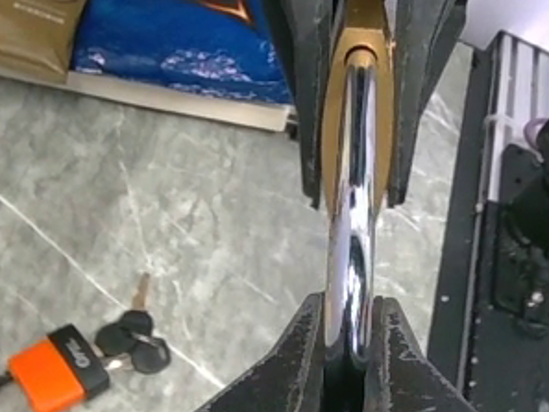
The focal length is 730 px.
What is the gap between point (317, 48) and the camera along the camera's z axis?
0.181 metres

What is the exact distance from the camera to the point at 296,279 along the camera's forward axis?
0.545m

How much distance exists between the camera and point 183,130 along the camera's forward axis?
1.958 ft

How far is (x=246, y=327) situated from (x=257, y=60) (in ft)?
0.651

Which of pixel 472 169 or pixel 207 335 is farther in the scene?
pixel 472 169

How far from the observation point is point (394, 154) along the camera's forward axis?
0.189m

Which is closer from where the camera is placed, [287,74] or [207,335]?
[287,74]

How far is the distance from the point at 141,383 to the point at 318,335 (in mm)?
372

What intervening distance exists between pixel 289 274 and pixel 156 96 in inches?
6.73

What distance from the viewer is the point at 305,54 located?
0.182 meters

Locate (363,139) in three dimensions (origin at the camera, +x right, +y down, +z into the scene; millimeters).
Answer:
(18, -13, 146)

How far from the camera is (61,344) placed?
44.4 centimetres

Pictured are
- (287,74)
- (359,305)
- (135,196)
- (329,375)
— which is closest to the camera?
(329,375)

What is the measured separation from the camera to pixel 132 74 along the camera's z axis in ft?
1.816

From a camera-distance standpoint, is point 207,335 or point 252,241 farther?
point 252,241

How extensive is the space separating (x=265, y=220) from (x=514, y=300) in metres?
0.217

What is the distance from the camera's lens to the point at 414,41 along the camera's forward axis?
180 millimetres

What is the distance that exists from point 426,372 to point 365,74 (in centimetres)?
7.7

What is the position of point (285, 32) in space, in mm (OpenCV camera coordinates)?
(4, -51, 215)

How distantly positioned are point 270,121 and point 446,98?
0.738 ft

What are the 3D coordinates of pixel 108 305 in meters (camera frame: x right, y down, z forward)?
(-0.106, 0.065, 0.491)

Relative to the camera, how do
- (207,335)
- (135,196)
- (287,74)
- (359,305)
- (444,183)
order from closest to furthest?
(359,305), (287,74), (207,335), (135,196), (444,183)

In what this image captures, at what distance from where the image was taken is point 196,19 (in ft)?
1.854
